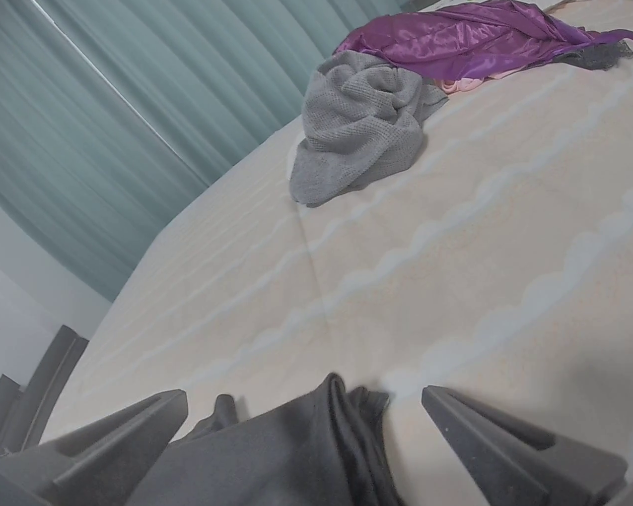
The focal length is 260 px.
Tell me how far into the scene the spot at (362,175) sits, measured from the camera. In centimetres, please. 24.9
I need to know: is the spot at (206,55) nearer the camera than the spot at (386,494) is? No
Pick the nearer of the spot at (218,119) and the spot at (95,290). spot at (218,119)
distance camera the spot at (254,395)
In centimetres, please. 15.4
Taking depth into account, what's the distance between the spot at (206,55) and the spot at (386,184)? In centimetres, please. 145.1
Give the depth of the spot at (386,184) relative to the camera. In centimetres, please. 23.5
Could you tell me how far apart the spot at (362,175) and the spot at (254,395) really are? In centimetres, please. 21.4
